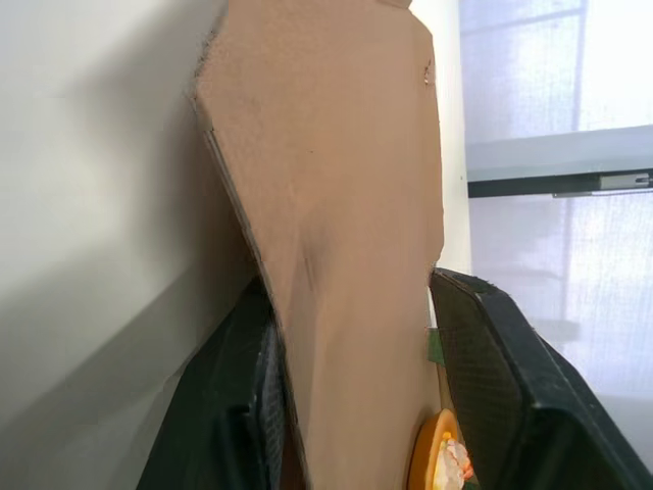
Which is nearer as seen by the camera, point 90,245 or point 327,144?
point 90,245

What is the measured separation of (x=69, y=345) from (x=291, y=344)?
0.120 feet

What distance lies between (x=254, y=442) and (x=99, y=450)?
0.029m

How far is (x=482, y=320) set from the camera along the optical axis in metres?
0.071

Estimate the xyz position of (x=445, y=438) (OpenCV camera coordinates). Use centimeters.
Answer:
(7.8, 12.9, 26.5)

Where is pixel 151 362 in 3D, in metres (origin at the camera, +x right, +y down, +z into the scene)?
(-0.033, 0.022, 0.075)

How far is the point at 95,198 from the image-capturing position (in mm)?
66

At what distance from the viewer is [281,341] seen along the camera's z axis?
0.072m

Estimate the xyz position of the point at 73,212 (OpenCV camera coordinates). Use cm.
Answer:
(-4.1, -0.5, 6.4)

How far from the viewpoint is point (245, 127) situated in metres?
0.068

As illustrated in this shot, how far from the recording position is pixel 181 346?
7.9 cm

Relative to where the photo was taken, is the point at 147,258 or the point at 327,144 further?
the point at 327,144

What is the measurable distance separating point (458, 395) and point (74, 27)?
94 millimetres

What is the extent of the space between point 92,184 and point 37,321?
0.075 feet

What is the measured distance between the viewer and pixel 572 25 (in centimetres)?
69.2

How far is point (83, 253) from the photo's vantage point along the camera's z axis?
66 mm

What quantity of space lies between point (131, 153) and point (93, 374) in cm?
3.8

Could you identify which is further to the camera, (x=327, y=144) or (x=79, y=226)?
(x=327, y=144)

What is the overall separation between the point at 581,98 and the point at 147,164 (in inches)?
33.82

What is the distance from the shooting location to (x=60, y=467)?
0.063m

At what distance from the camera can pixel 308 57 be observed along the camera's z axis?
0.317ft
